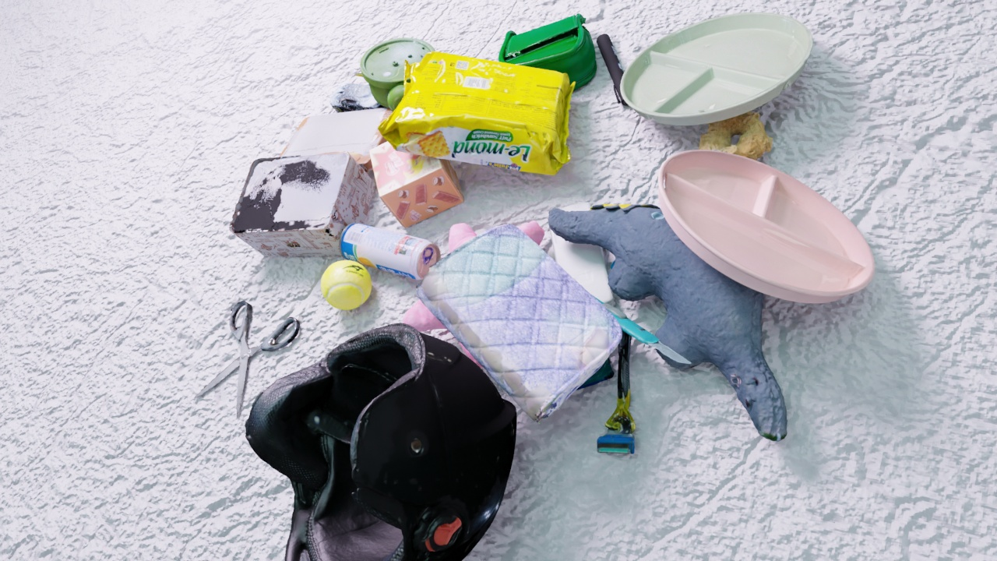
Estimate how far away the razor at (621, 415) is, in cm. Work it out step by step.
Edges: (623, 332), (623, 454)
Physical size parallel to the image plane ~ 12.8 cm
Size in pixels = 454 - 332 = 122 px
Focal length ~ 710 px
Depth = focal length * physical size / size in pixels = 710 * 12.8 / 122 = 74.5 cm
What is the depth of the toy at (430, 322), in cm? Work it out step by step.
Edges: (535, 221), (465, 353)
Physical size parallel to the image plane ~ 17.8 cm
Size in pixels = sqrt((535 - 465)**2 + (353 - 221)**2) = 149 px
Depth = focal length * physical size / size in pixels = 710 * 17.8 / 149 = 84.8 cm
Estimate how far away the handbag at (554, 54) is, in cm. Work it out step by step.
Edges: (498, 56), (595, 56)
Physical size parallel to the image plane ~ 13.9 cm
Size in pixels = 595 - 498 = 97 px
Depth = focal length * physical size / size in pixels = 710 * 13.9 / 97 = 101.7 cm
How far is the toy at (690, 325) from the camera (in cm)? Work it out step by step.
Edges: (550, 210), (787, 432)
Physical size parallel to the image plane ~ 34.0 cm
Size in pixels = sqrt((787 - 550)**2 + (432 - 210)**2) = 325 px
Depth = focal length * physical size / size in pixels = 710 * 34.0 / 325 = 74.3 cm
